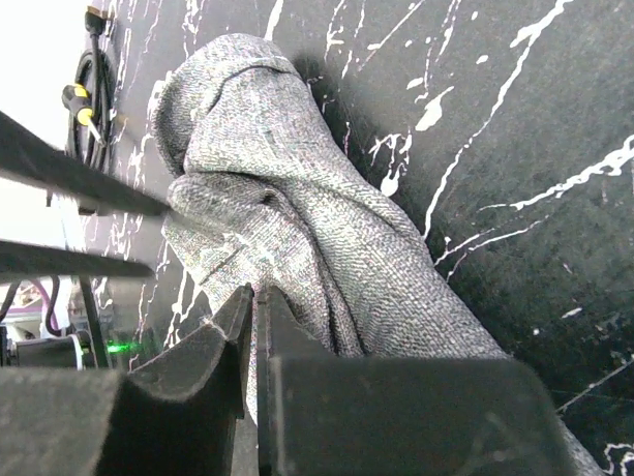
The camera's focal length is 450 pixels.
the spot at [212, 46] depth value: 15.3 centimetres
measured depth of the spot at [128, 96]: 32.3 centimetres
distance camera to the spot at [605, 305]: 9.0 centimetres
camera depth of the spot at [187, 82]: 15.7 centimetres
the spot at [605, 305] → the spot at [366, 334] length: 5.5 centimetres
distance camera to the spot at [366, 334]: 12.4 centimetres
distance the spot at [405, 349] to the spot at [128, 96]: 29.7 centimetres
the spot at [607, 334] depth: 8.9 centimetres
